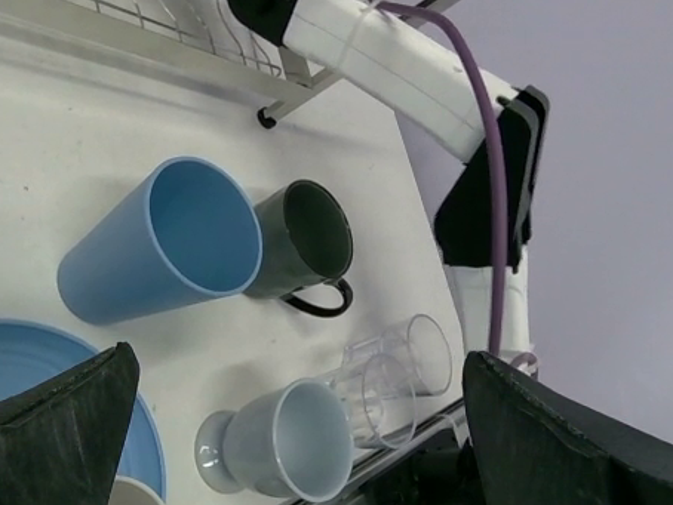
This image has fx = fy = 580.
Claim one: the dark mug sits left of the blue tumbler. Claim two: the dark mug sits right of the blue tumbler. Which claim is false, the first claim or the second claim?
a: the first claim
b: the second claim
a

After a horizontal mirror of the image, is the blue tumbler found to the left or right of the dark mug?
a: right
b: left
a

